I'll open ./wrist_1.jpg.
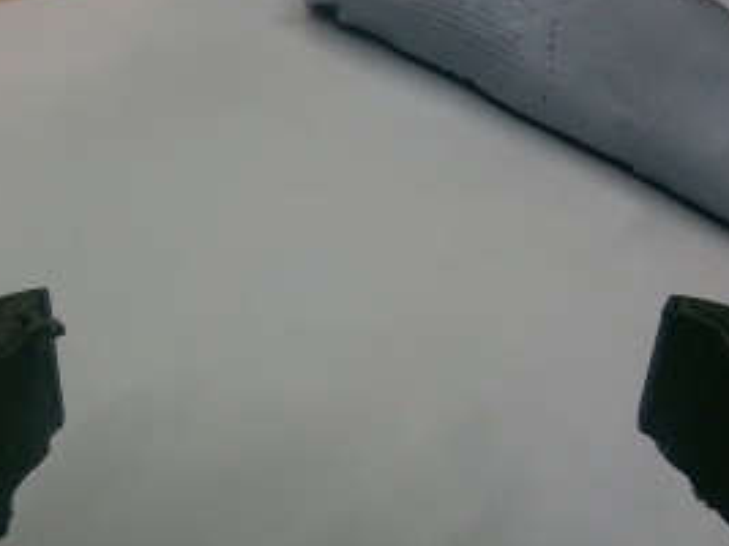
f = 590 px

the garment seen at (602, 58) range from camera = 27.9 cm
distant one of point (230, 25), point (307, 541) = Point (230, 25)
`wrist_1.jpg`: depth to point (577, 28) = 28.5 cm
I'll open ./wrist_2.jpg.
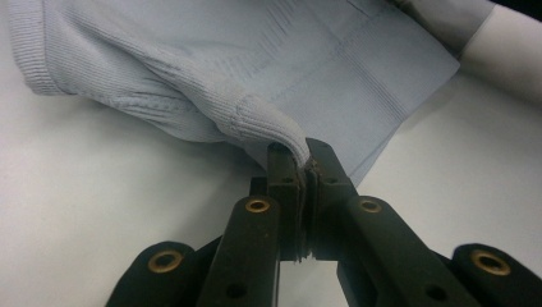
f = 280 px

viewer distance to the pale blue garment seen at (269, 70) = 16.9 cm
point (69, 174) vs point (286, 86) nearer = Point (69, 174)
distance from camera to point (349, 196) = 8.0 cm
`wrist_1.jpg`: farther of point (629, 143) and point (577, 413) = Point (629, 143)
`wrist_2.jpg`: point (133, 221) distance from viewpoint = 12.4 cm
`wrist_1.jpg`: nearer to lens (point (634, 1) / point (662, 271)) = Point (662, 271)
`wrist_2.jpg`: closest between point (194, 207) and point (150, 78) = Point (150, 78)
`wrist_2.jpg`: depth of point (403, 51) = 19.2 cm
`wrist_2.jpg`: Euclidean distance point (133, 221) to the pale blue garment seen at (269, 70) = 11.1 cm
